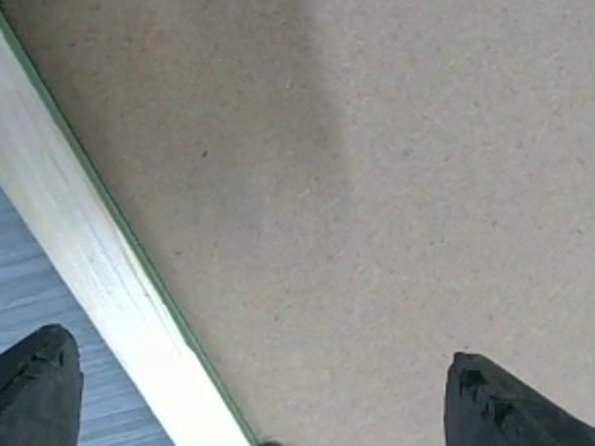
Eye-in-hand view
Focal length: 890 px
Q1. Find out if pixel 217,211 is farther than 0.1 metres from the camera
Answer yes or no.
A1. Yes

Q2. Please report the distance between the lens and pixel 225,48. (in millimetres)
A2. Roughly 175 millimetres

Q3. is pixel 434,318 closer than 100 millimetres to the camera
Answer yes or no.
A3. No

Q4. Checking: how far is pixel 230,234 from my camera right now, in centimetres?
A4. Roughly 19.5 centimetres

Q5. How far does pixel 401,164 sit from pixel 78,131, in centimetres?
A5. Roughly 7.0 centimetres

